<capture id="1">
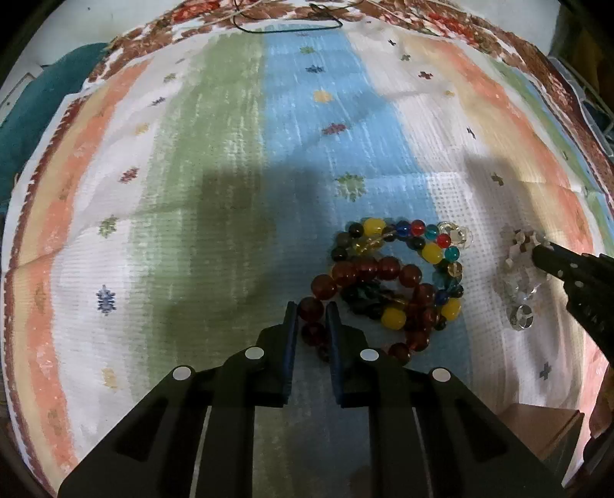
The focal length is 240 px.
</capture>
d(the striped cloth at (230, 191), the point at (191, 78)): 20.7 centimetres.
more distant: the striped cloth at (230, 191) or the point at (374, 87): The point at (374, 87).
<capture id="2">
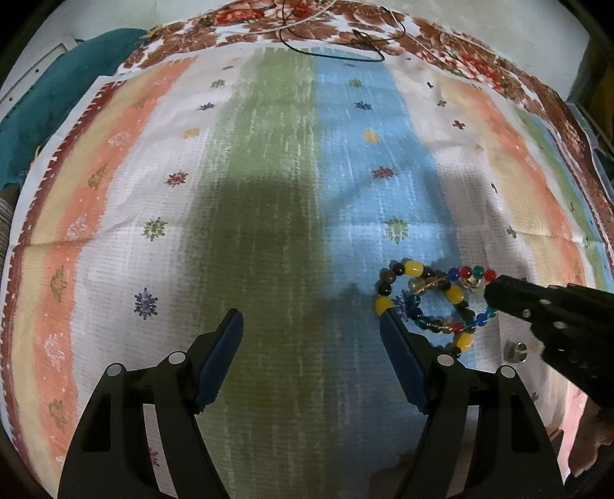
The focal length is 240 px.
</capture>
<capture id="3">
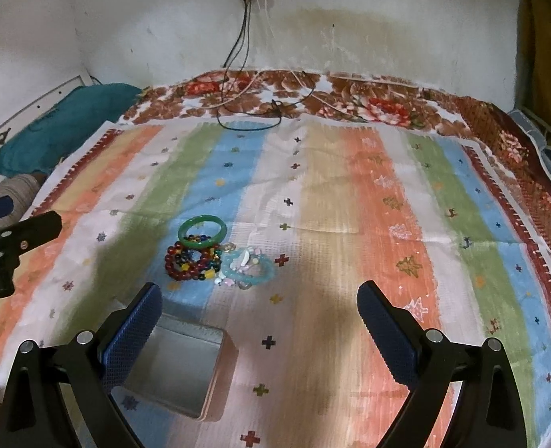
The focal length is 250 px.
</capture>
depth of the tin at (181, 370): 22.7 centimetres.
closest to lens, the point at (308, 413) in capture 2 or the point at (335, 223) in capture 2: The point at (308, 413) in capture 2.
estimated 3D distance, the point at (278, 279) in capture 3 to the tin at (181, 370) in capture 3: 16.8 centimetres.
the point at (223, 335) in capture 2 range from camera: 8.9 centimetres.
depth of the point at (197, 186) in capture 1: 15.2 centimetres.
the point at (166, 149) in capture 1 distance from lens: 16.5 centimetres.
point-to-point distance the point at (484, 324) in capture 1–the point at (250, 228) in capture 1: 16.5 centimetres.
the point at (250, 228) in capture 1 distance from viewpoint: 14.2 centimetres.
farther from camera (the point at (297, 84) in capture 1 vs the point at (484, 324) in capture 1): The point at (297, 84) in capture 1.
